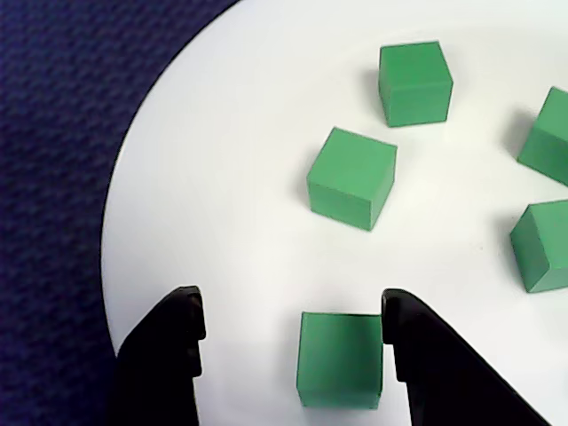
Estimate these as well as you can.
the spot at pixel 303,39 camera depth: 18.5cm
depth of the spot at pixel 268,62: 17.8cm
the spot at pixel 398,67 or the spot at pixel 249,388 in front: the spot at pixel 249,388
